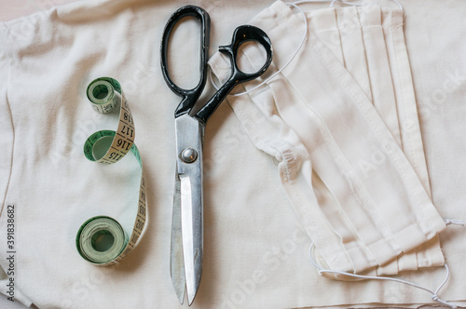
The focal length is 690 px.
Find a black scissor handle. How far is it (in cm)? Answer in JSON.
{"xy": [204, 56], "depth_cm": 58.7}
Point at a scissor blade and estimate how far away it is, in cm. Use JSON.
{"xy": [190, 196], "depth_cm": 54.5}
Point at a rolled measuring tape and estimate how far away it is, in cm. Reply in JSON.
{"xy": [110, 150], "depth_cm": 55.1}
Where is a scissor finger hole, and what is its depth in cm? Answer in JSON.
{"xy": [185, 53], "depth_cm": 60.6}
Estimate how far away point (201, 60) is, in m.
0.587
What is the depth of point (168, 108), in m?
0.595
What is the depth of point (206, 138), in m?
0.590
